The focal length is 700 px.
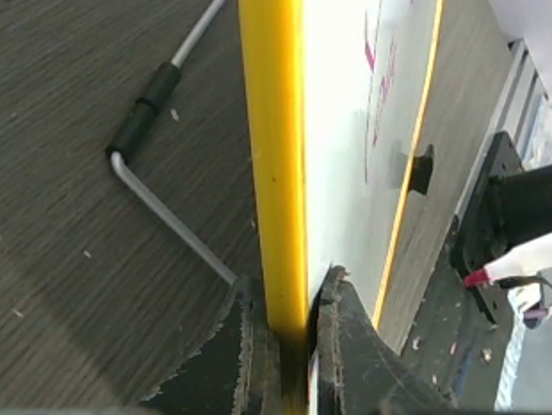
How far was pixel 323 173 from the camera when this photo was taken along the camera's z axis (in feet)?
0.373

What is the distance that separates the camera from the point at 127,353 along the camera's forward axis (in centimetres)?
25.1

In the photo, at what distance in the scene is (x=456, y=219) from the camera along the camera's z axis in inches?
20.17

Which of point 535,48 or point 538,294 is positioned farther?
point 535,48

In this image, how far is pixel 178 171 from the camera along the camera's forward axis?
0.964 feet

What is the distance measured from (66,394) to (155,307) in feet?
0.164

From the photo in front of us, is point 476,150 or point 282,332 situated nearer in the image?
point 282,332

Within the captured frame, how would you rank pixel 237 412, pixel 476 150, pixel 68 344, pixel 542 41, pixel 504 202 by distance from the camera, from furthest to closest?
pixel 542 41
pixel 476 150
pixel 504 202
pixel 68 344
pixel 237 412

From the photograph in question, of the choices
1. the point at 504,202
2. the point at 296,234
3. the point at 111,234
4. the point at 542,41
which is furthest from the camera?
the point at 542,41

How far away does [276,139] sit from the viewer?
90 mm

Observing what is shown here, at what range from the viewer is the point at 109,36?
283 mm

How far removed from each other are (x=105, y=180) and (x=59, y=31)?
2.30 inches

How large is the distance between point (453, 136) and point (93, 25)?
34.6 cm

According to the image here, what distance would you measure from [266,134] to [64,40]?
199 mm

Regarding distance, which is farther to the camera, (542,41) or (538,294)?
(542,41)

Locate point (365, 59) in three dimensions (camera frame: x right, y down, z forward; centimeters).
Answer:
(1.8, -2.9, 13.9)

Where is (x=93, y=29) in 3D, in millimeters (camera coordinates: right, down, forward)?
(-71, -70, 277)

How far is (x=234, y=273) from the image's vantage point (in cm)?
30.4

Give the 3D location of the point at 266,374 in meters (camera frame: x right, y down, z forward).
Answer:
(-0.001, 0.022, 0.094)

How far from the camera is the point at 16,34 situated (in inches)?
9.79

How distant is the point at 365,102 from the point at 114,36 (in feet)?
0.547

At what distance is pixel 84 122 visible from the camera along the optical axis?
0.861 ft

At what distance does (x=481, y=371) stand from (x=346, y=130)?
38.5 centimetres
